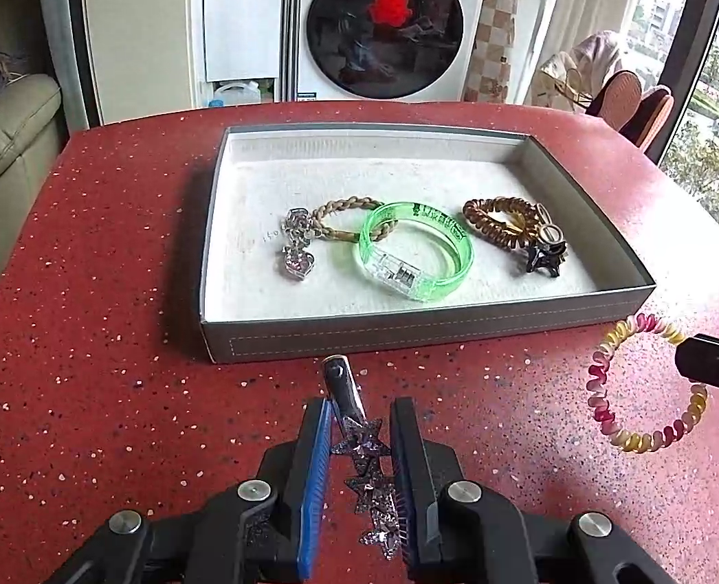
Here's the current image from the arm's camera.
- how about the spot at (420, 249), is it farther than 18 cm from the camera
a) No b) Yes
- b) Yes
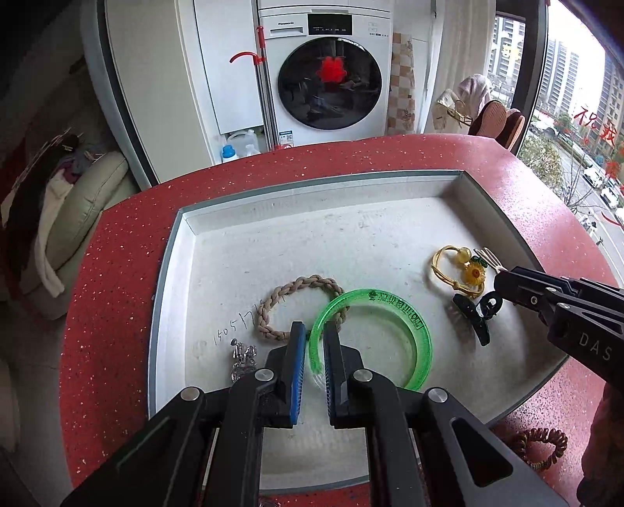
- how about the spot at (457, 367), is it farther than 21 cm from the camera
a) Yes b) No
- b) No
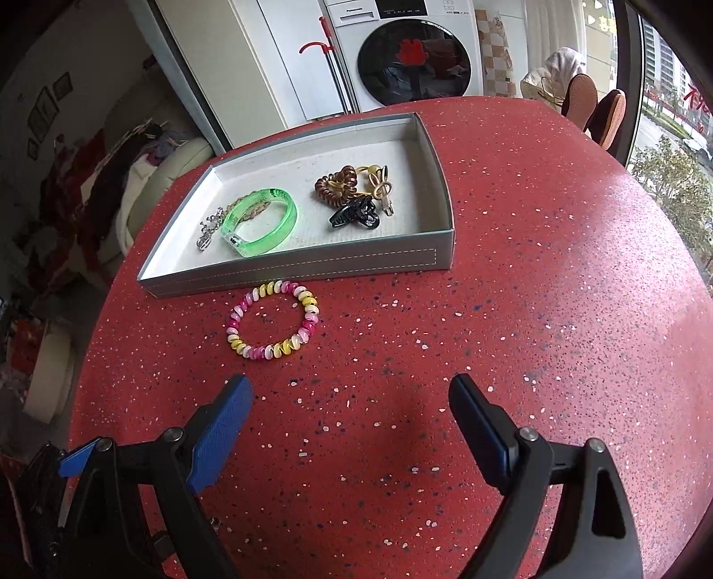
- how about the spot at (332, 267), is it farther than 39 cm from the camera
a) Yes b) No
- b) No
